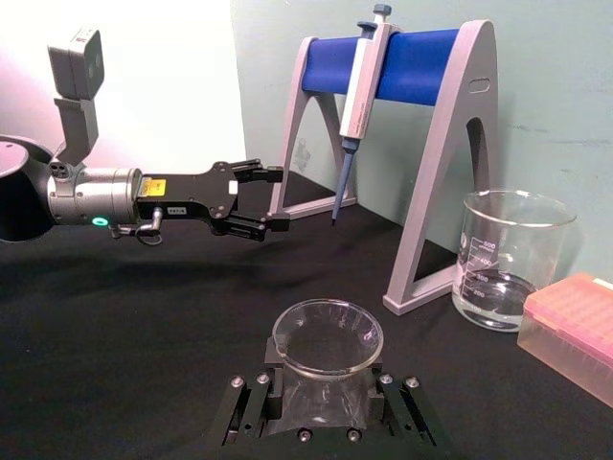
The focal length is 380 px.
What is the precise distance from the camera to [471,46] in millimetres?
313

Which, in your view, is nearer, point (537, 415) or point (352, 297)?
point (537, 415)

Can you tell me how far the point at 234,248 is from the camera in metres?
0.53

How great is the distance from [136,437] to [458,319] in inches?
12.09

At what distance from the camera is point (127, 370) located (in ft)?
1.08

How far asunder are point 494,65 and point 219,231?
29.6 cm

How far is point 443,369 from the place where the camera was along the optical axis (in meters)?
0.33

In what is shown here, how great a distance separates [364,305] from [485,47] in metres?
0.27

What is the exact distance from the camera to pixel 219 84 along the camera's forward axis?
1.03 meters

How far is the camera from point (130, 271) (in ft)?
1.58

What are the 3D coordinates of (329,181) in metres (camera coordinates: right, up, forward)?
(0.050, 0.098, 0.761)

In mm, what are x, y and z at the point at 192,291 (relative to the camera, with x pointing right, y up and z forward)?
(-129, -72, 438)

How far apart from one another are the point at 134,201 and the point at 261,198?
36.9cm

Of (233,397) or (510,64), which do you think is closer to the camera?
(233,397)

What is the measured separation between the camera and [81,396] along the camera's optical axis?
0.30 metres

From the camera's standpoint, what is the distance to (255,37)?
0.89 m

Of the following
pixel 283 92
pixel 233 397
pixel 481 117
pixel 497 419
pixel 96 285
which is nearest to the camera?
pixel 233 397

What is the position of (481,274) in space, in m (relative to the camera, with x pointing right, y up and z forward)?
(0.167, -0.042, 0.354)

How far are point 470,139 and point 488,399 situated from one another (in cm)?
24.2

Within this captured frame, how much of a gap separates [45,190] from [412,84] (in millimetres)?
362

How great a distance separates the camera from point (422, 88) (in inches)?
14.31

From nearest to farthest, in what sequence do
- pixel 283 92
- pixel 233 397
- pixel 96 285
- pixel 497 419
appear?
pixel 233 397 < pixel 497 419 < pixel 96 285 < pixel 283 92
